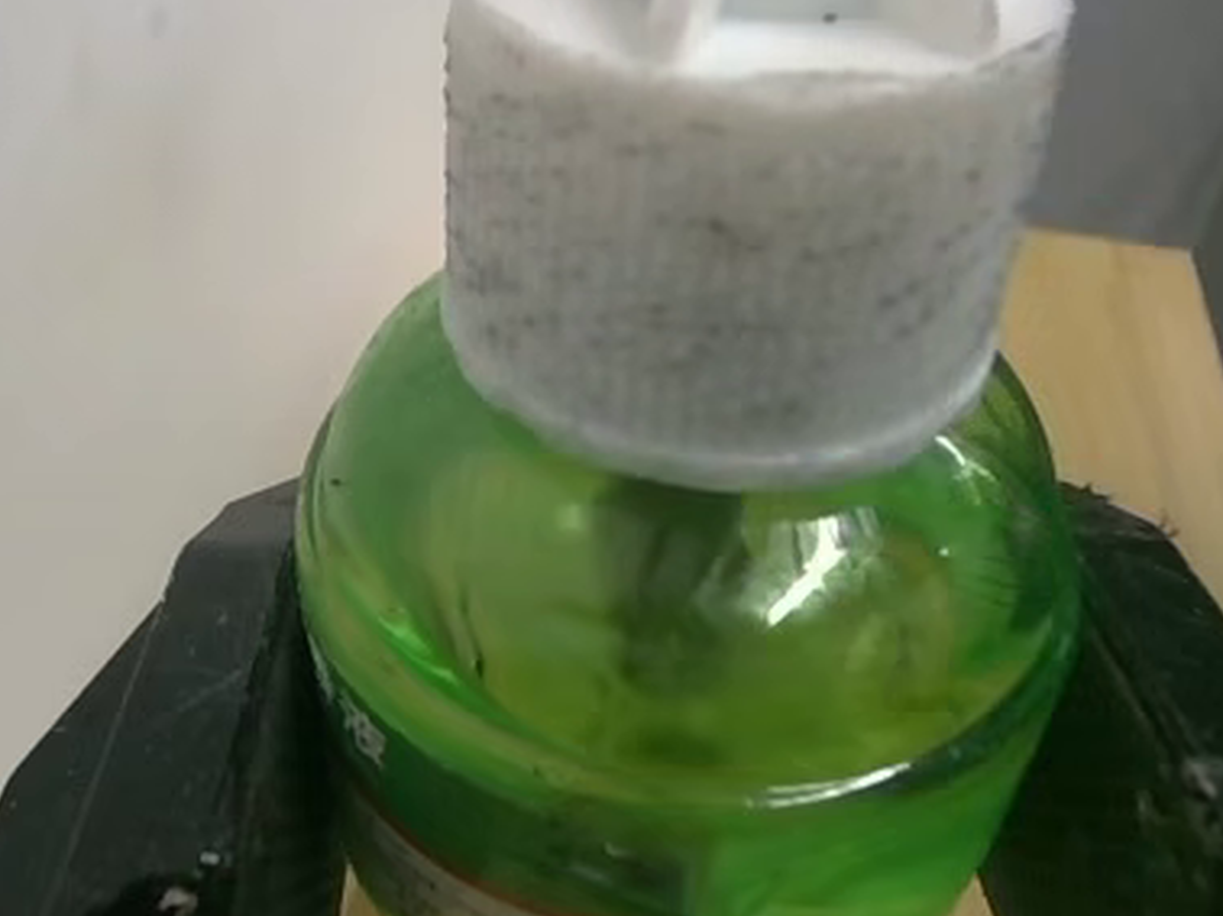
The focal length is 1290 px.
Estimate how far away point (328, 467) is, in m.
0.069
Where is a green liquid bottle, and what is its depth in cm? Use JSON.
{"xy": [687, 749], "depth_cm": 6.0}
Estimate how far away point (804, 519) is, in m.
0.060
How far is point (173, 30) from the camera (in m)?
0.280
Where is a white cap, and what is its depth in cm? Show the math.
Location: (761, 11)
Edge pixels: (448, 56), (1059, 56)
Size in pixels = 1059 - 448 = 611 px
True size ≈ 2.6 cm
Distance = focal length × true size / size in pixels = 1290 × 2.6 / 611 = 5.5 cm
